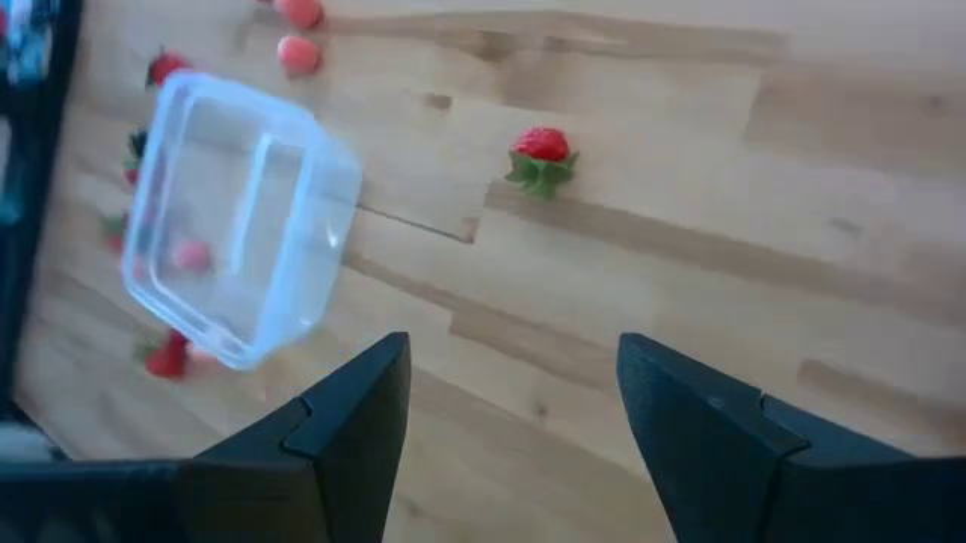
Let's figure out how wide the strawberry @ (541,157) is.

That'd be about 3.5 cm.

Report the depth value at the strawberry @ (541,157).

It's 27.0 cm away.

